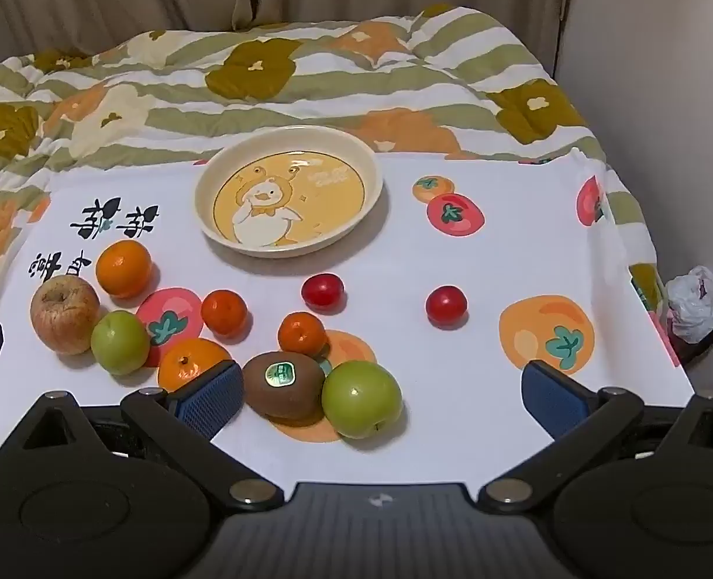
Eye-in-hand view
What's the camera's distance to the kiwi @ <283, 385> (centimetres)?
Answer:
29.3 cm
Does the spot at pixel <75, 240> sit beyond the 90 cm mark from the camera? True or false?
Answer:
false
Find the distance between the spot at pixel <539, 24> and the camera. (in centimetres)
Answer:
118.0 cm
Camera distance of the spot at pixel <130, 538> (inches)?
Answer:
1.7 in
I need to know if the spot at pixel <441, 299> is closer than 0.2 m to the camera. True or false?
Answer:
false
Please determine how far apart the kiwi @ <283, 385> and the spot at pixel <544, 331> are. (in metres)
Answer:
0.220 m
